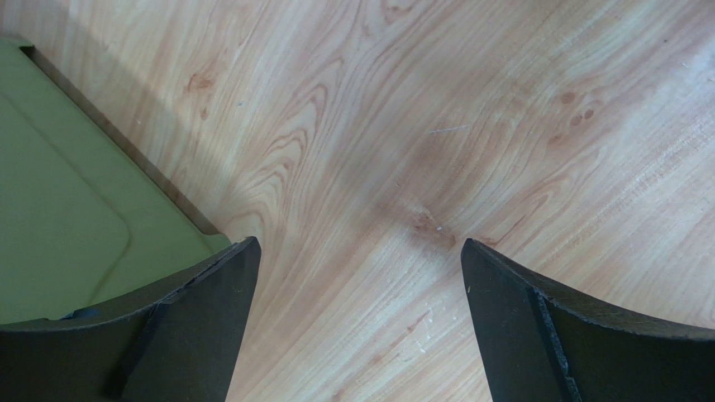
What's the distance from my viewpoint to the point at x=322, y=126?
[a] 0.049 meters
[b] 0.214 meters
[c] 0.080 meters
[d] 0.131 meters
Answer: [b]
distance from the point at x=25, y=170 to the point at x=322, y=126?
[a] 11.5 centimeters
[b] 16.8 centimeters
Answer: [b]
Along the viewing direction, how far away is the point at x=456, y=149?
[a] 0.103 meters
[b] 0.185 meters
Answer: [b]
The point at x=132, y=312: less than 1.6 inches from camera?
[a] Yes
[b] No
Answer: [b]
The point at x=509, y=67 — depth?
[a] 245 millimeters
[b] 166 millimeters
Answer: [b]
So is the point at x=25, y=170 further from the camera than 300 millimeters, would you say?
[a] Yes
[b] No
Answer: [b]
